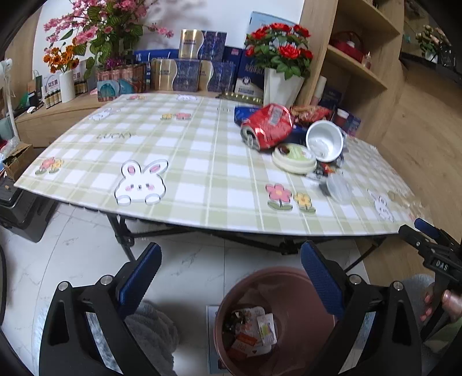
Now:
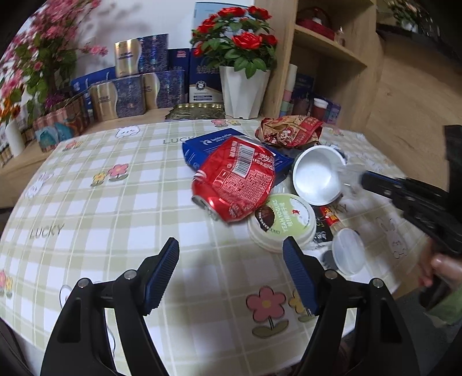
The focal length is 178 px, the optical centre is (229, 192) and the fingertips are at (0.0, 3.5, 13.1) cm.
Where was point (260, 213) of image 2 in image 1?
[281, 148]
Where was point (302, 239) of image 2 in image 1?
[305, 164]
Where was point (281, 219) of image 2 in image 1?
[294, 154]
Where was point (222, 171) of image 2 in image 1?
[262, 120]
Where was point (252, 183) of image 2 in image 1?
[279, 128]
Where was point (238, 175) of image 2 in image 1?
[271, 123]
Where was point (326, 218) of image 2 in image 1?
[325, 169]
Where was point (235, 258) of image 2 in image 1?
[261, 167]
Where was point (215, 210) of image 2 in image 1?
[256, 135]
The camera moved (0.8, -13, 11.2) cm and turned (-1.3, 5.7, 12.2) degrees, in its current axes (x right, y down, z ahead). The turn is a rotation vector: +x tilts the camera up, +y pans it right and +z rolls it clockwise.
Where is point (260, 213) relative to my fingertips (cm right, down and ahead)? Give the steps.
Match in image 1: (281, 148)
Lens distortion: small
Without the rotation = (281, 148) rotated by (1.3, -5.7, -12.2) degrees = (252, 137)
Parallax in y = 137 - 213 = -76 px
Pixels from centre = 137 - 192 = -55 px
Depth = (focal length * move down - pixels from centre * move ahead) / parallax = (178 * (-13) - (-55) * 11.2) / (-76) = (-2314 - (-616)) / (-76) = -1698 / (-76) = 22.3 cm
Right of the camera = (x - centre x) * depth / focal length = (260 - 229) * 22.3 / 178 = 3.9 cm
Down from the camera = (y - centre y) * depth / focal length = (213 - 192) * 22.3 / 178 = 2.6 cm
Offset = (right, down, depth) - fingertips = (3.9, 2.6, 22.3) - (0.0, 3.5, 13.1) = (3.9, -0.9, 9.2) cm
Would the fingertips close on that exact spot? no
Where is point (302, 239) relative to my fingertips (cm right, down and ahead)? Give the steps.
Match in image 1: (305, 164)
Lens distortion: too large to triangulate
Depth ~ 18.4 cm
Right of the camera ~ 8.2 cm
Down from the camera ~ 5.3 cm
Offset = (right, down, depth) - fingertips = (8.2, 5.3, 18.4) - (0.0, 3.5, 13.1) = (8.2, 1.8, 5.3) cm
Would the fingertips close on that exact spot? no
